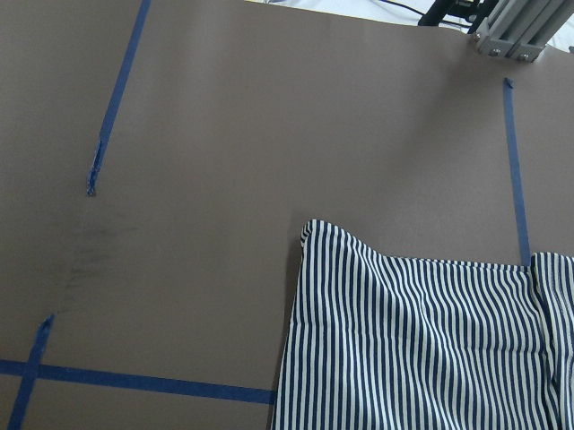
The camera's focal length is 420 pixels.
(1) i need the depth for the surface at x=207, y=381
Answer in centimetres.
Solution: around 31.7 cm
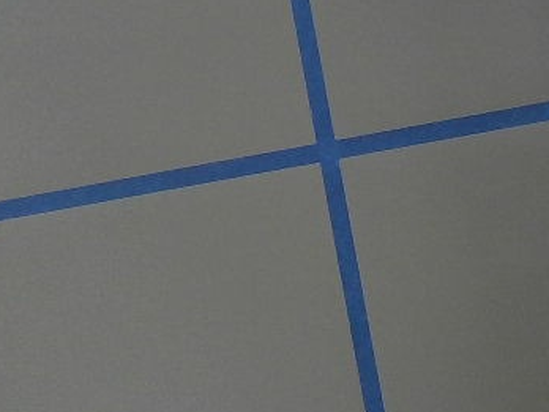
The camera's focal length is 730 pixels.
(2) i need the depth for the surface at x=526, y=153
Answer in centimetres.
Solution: around 36.8 cm
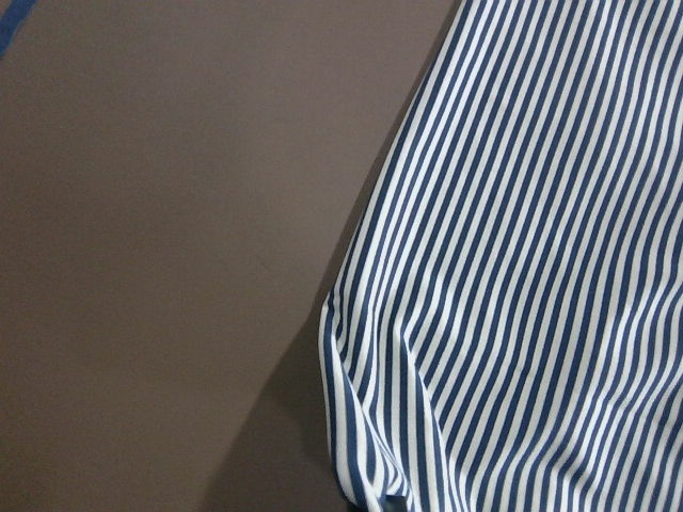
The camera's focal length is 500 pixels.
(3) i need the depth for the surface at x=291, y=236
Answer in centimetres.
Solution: around 22.0 cm
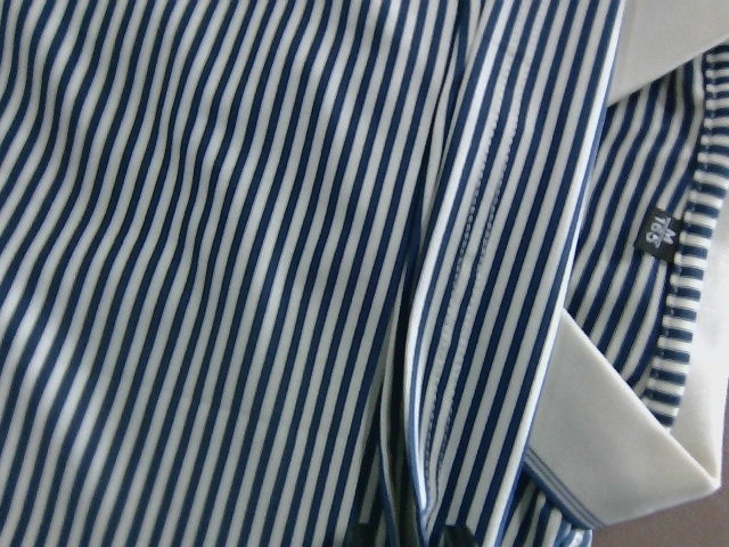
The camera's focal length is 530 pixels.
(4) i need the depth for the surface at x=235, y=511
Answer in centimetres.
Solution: around 15.4 cm
